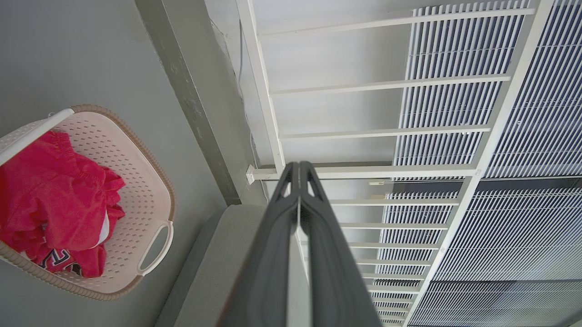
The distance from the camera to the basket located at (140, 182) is 18 inches.
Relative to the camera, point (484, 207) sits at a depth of 39 inches.
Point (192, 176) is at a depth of 29 inches.
